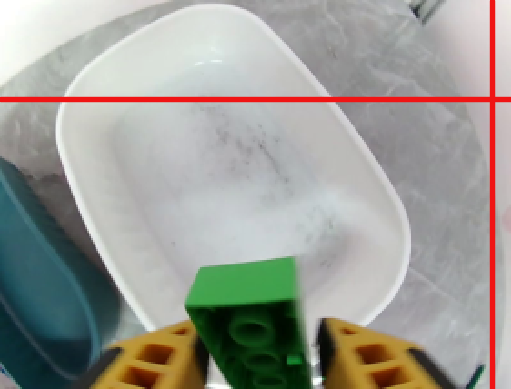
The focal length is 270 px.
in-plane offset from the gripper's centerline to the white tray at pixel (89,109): Left by 131 millimetres / up by 68 millimetres.
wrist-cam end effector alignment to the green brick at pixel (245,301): Left by 7 millimetres / up by 29 millimetres.
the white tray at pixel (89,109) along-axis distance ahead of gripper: 116 millimetres.
